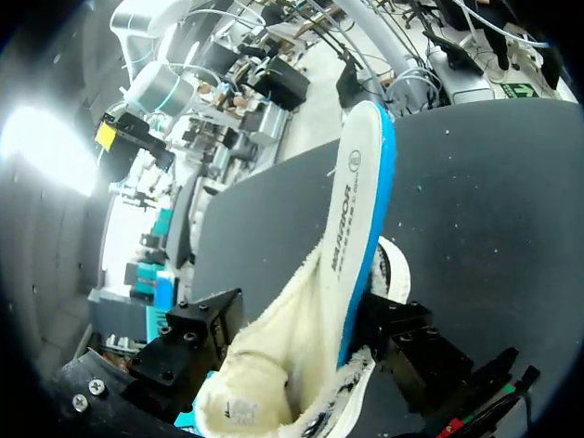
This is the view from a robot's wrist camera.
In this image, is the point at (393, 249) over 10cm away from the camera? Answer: Yes
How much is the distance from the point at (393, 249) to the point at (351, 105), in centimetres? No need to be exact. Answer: Around 93cm
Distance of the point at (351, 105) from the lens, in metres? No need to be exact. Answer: Around 0.82m
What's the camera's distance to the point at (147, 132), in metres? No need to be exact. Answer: Around 0.23m
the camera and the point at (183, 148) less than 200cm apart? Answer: No
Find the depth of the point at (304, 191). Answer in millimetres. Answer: Around 257mm
